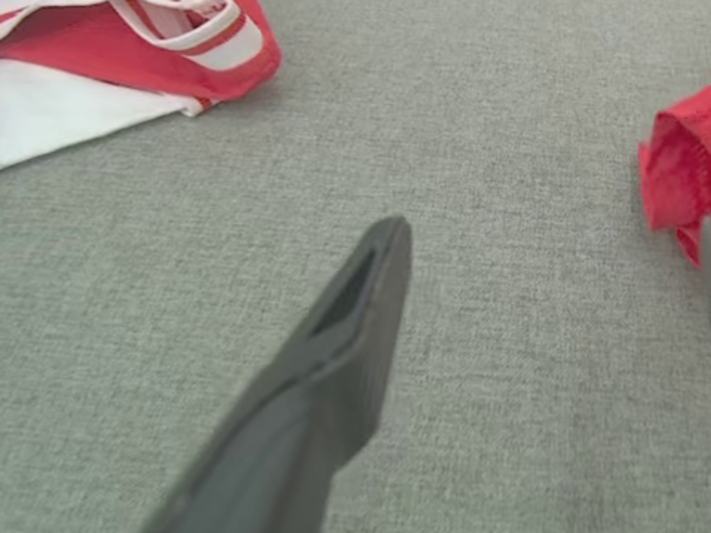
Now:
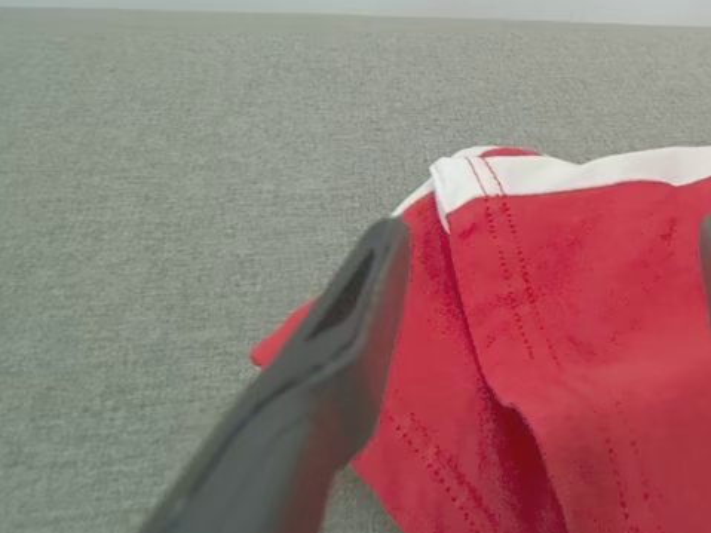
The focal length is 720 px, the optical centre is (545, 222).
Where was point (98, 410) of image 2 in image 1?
[529, 183]
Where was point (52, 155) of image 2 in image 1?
[457, 14]
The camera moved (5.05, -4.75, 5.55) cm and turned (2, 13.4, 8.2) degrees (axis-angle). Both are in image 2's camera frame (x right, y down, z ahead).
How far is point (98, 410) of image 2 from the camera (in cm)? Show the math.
In image 1: (529, 183)
Lens distortion: too large to triangulate
Estimated depth ≈ 17.9 cm
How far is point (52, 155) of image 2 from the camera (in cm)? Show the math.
In image 1: (457, 14)
Lens distortion: too large to triangulate
Estimated depth ≈ 25.5 cm
